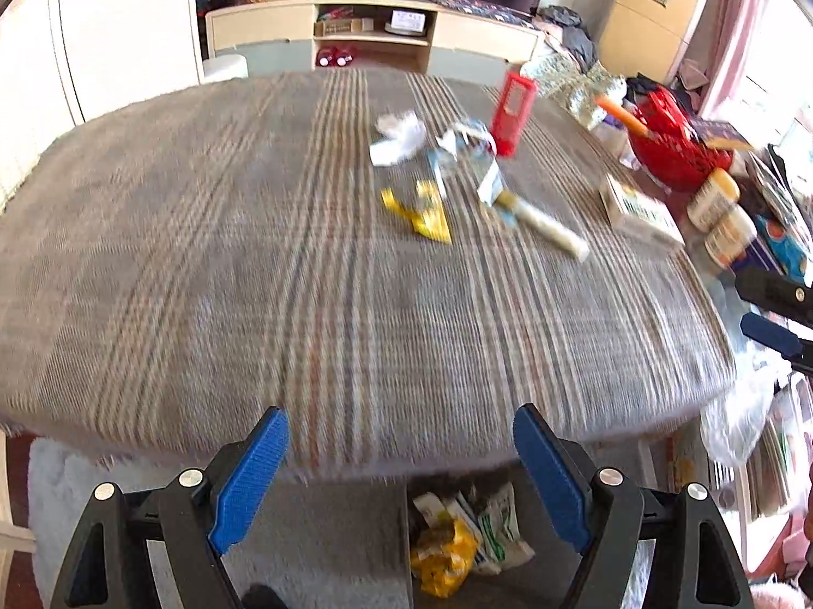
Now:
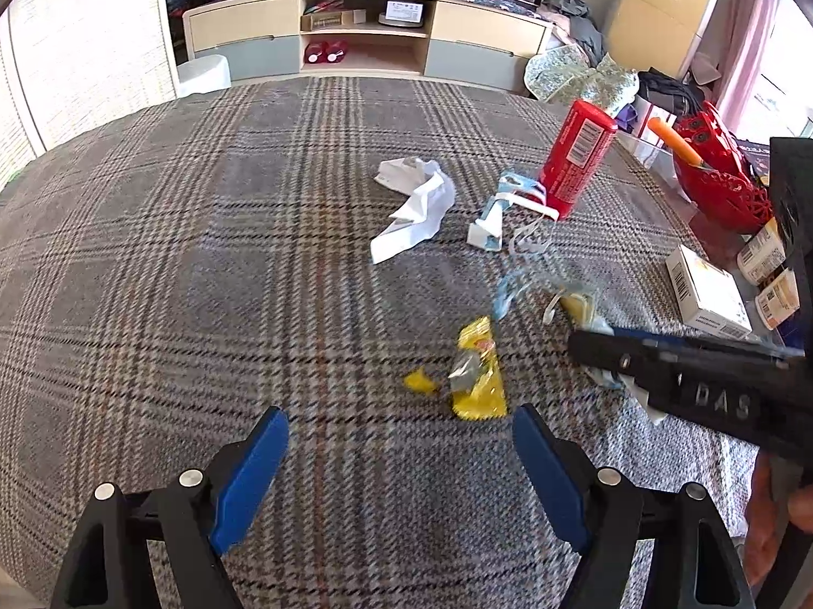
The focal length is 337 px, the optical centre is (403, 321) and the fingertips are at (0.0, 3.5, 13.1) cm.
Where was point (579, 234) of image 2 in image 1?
[521, 166]
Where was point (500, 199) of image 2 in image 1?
[455, 130]
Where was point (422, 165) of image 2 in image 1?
[404, 115]
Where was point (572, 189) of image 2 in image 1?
[511, 132]
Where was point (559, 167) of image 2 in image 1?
[500, 118]
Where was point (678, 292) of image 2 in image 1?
[606, 206]
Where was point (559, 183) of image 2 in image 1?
[500, 128]
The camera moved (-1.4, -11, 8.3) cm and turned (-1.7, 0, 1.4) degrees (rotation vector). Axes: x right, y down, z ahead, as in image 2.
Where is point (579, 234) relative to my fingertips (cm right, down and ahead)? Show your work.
Same point in image 1: (521, 166)
Lens distortion: too large to triangulate
Estimated depth ≈ 22.5 cm
Right of the camera ≈ 13.4 cm
Down from the camera ≈ -6.6 cm
Offset = (right, down, depth) - fingertips = (13.4, -6.6, 22.5) - (0.0, 3.5, 13.1) = (13.4, -10.1, 9.4) cm
If I closed now, would that point be between the fingertips? no
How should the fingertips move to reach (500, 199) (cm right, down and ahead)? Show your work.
Same point in image 1: (455, 130)
Lens distortion: too large to triangulate
Estimated depth ≈ 17.2 cm
Right of the camera ≈ 5.4 cm
Down from the camera ≈ -6.8 cm
Offset = (right, down, depth) - fingertips = (5.4, -6.8, 17.2) - (0.0, 3.5, 13.1) = (5.4, -10.3, 4.1) cm
If I closed now, would that point be between the fingertips? no
